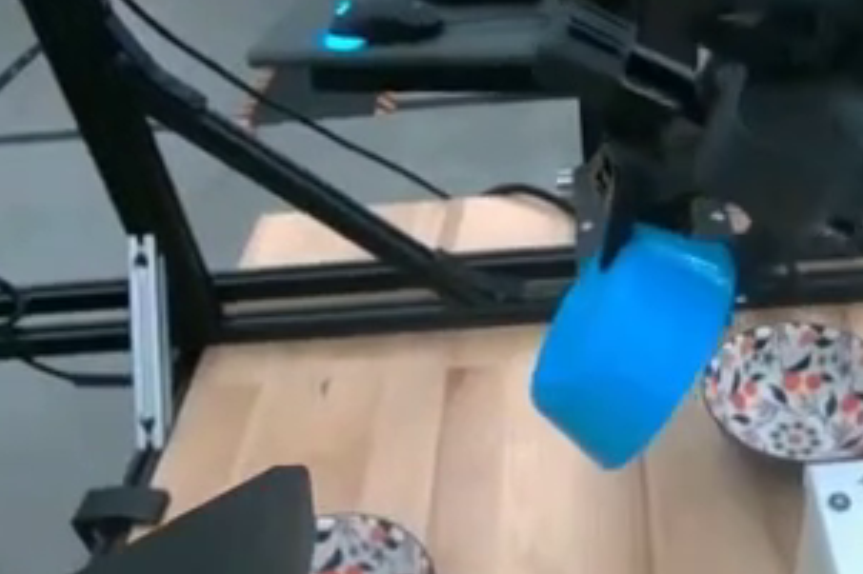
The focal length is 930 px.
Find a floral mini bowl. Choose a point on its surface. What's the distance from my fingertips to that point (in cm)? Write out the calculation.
Where the fingertips would meet: at (615, 500), depth ~ 10.9 cm
Floral mini bowl: at (807, 384), depth ~ 60.6 cm
Ahead = object depth - fingertip depth = 60.6 - 10.9 = 49.7 cm
Right of the fingertips ~ 17.4 cm
Down from the fingertips ~ 0.8 cm
Total distance = sqrt(ahead**2 + right**2 + down**2) = sqrt(49.7**2 + 17.4**2 + 0.8**2) = 52.7 cm
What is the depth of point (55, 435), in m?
1.937
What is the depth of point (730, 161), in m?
0.316
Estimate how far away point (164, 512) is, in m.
0.612
